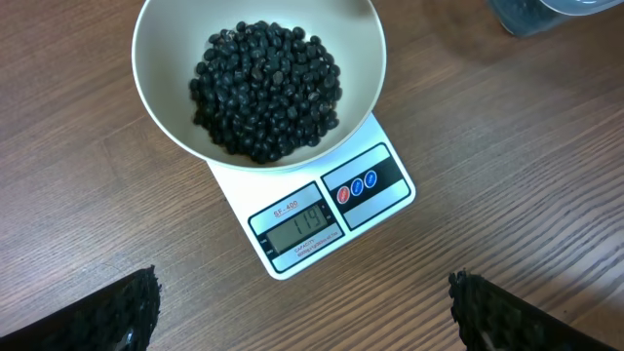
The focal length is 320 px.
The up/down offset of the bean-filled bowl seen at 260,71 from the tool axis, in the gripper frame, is 4 cm up.
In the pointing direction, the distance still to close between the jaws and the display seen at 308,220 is 16 cm.
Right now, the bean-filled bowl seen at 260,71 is 20 cm from the gripper tips.
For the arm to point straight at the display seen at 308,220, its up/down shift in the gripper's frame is 9 cm down.
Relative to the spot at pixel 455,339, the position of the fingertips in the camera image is higher.
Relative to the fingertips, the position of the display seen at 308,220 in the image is higher.
